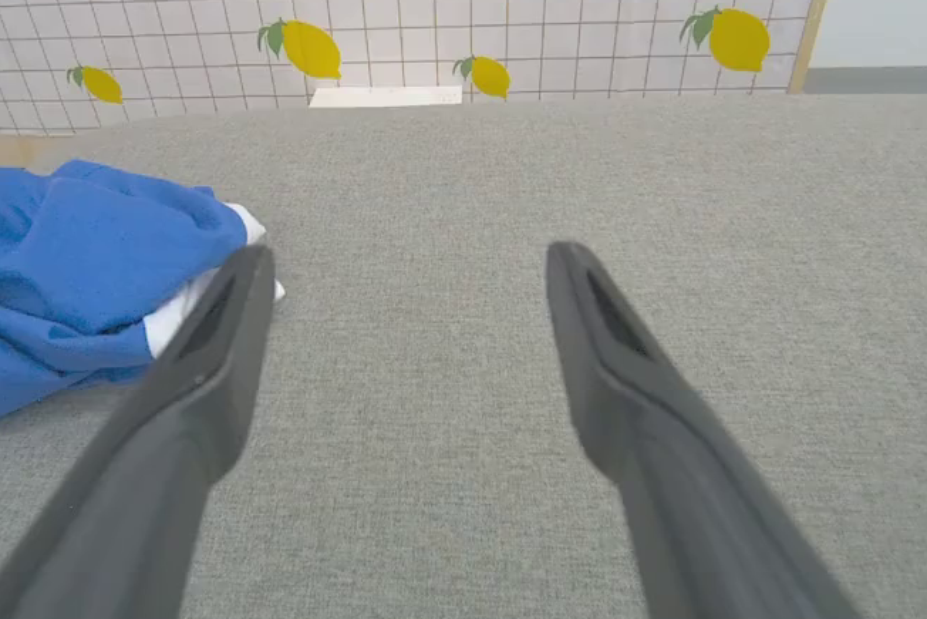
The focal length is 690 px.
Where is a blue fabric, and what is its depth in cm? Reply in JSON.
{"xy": [26, 261], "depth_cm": 26.2}
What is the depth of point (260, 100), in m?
1.035
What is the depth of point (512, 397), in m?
0.267
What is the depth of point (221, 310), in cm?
9.3
